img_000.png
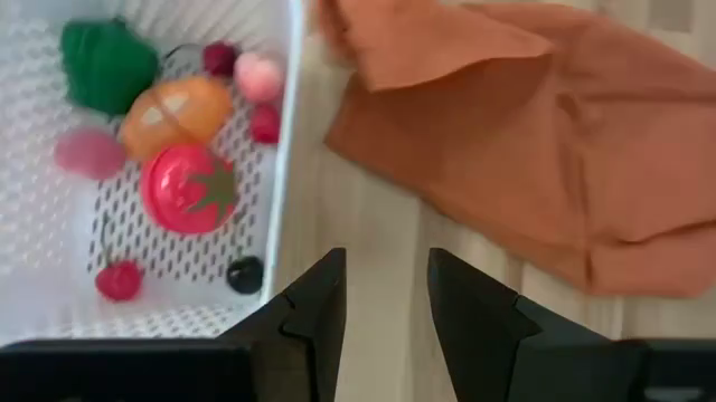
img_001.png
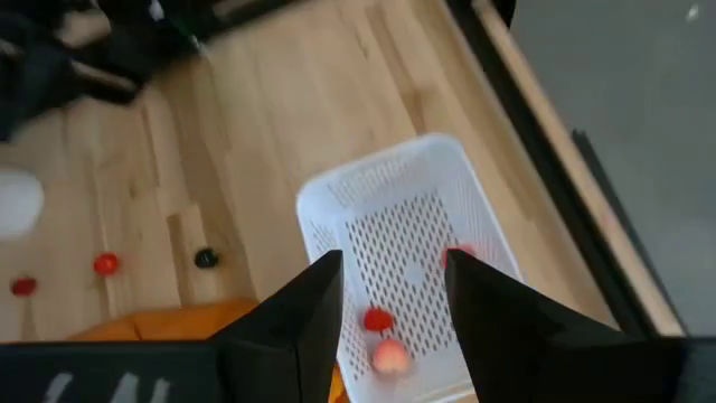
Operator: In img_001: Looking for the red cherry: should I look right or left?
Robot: Left
